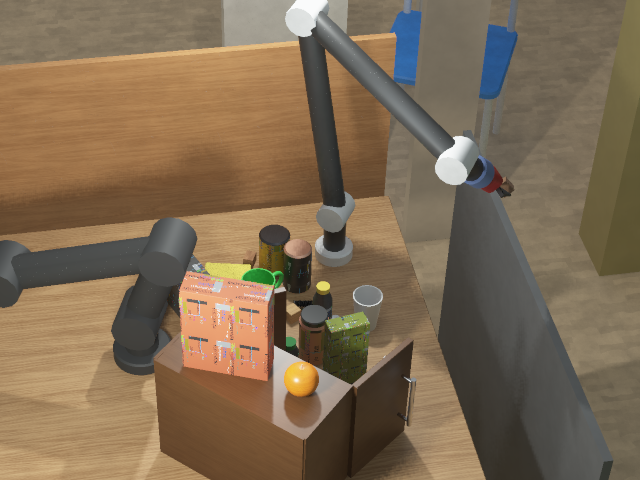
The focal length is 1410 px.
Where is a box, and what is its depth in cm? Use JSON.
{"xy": [227, 325], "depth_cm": 265.6}
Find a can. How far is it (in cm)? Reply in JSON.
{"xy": [272, 247], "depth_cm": 329.4}
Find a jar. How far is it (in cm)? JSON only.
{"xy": [312, 334], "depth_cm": 308.1}
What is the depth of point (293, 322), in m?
3.250
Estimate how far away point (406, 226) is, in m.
4.791
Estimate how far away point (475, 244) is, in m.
3.511
